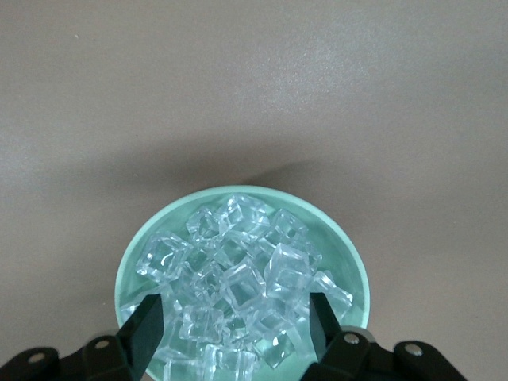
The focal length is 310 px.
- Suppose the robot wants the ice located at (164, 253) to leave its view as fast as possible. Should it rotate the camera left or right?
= right
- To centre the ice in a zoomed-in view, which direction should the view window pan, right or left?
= left
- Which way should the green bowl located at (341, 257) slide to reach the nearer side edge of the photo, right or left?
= right
